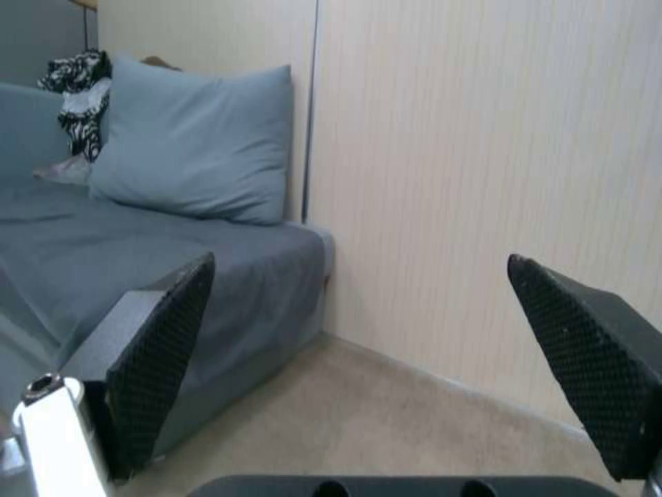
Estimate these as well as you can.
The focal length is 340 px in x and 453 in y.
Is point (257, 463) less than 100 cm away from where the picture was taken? Yes.
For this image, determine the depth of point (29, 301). Looks like 54.9 cm.
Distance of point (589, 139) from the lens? Around 80.7 cm.
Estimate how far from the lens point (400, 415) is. It's roughly 89.6 cm from the lens.
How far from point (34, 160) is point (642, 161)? ~203.8 cm
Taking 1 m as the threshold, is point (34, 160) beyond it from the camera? Yes.
